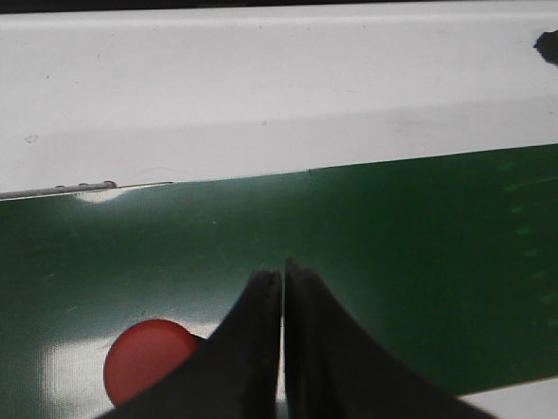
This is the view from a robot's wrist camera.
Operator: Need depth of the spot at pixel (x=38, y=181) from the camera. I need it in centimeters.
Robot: 35
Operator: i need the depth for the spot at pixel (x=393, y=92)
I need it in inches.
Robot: 16
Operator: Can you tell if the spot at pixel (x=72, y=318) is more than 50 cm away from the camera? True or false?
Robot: False.
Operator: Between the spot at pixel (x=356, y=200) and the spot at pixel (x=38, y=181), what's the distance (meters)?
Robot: 0.23
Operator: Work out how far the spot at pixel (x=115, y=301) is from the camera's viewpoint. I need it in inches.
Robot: 10
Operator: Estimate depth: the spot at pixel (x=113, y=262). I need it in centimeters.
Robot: 27
